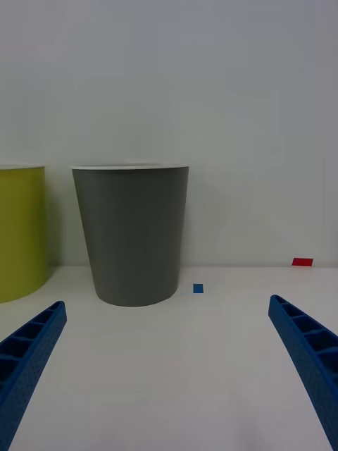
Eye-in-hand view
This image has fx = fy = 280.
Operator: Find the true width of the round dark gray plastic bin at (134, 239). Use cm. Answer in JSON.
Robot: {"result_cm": 16.2}
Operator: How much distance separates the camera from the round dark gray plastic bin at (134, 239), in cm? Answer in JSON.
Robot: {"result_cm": 41.7}
